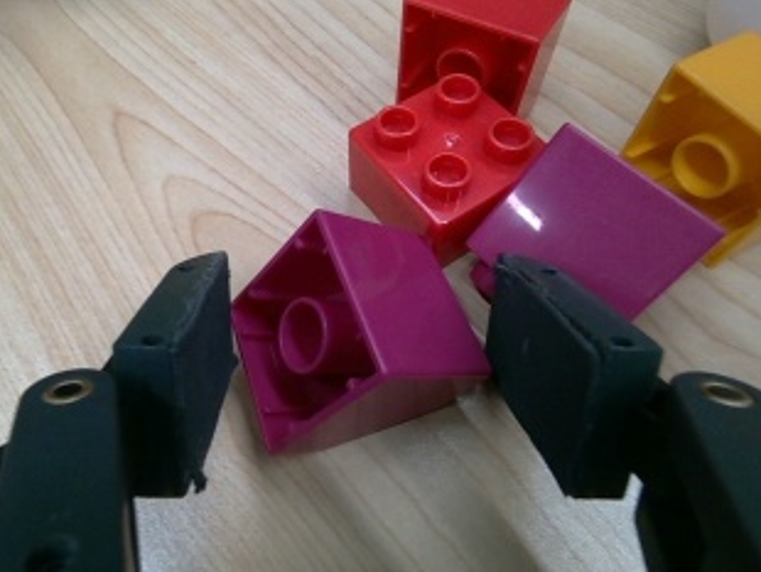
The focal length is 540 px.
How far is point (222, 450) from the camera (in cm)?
10.3
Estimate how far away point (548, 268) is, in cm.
8.9
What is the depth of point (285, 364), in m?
0.09
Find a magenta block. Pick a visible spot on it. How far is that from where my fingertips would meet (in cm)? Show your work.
Where the fingertips would meet: pixel (360, 308), depth ~ 11.2 cm
Magenta block: pixel (335, 344), depth ~ 8.9 cm
Forward = object depth - fingertip depth = 8.9 - 11.2 = -2.3 cm
Right of the fingertips ~ -0.6 cm
Down from the fingertips ~ 0.5 cm
Total distance = sqrt(forward**2 + right**2 + down**2) = sqrt((-2.3)**2 + (-0.6)**2 + 0.5**2) = 2.4 cm
